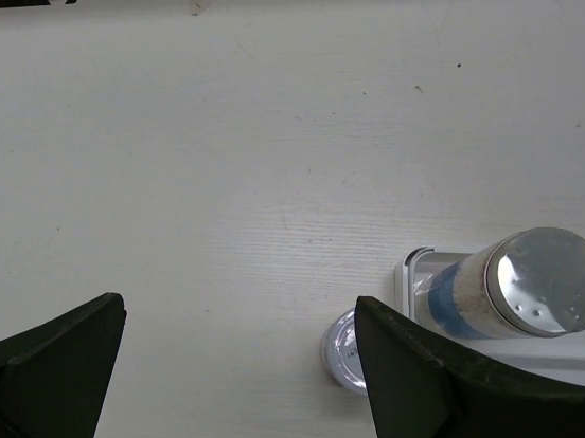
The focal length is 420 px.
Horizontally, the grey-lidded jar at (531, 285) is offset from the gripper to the right.
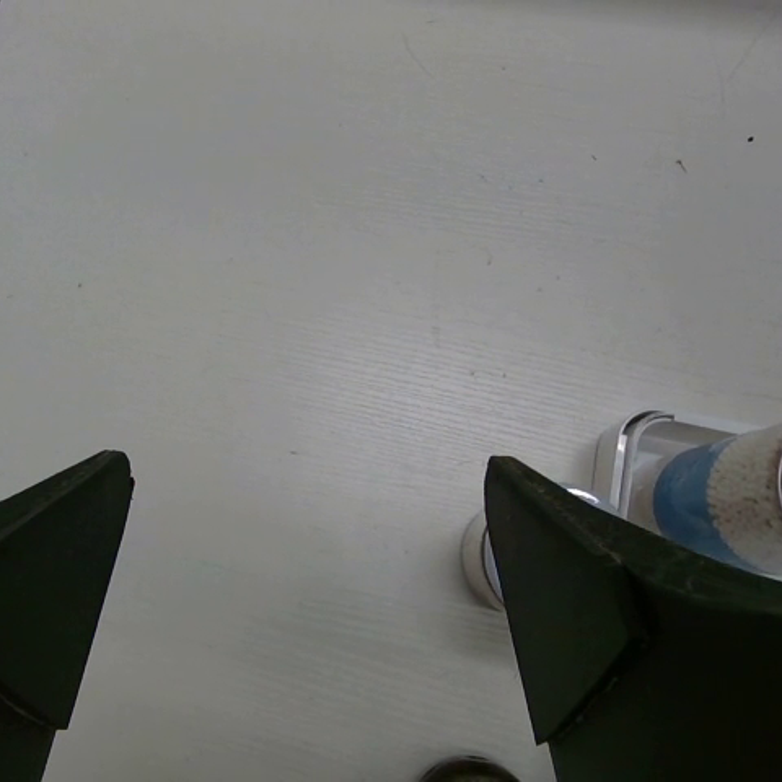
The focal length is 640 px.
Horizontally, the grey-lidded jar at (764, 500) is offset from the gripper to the right.
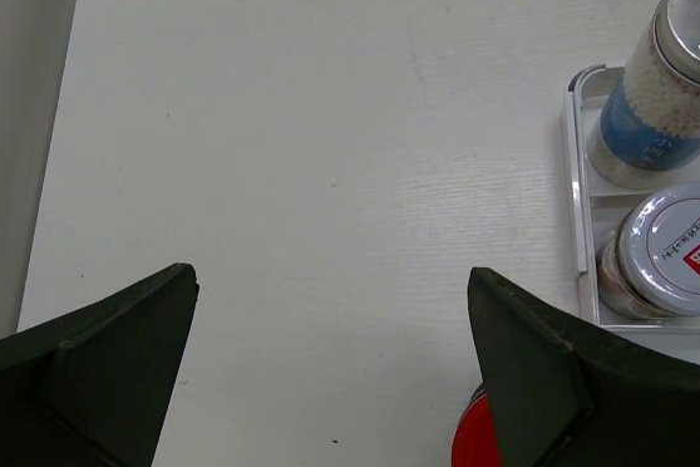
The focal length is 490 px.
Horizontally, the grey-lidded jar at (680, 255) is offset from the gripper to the right.
